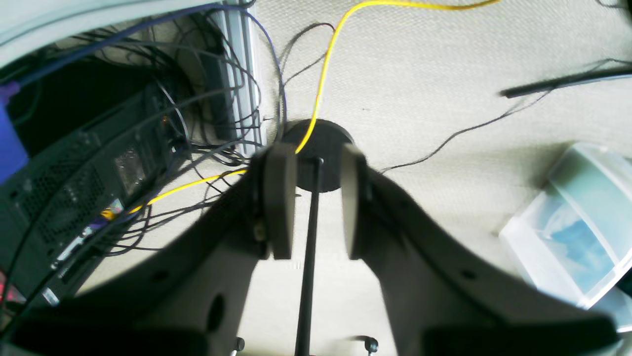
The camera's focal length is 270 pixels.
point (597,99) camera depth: 596 mm
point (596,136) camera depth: 651 mm
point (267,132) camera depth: 690 mm
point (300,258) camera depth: 1005 mm
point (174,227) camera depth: 914 mm
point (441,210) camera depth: 827 mm
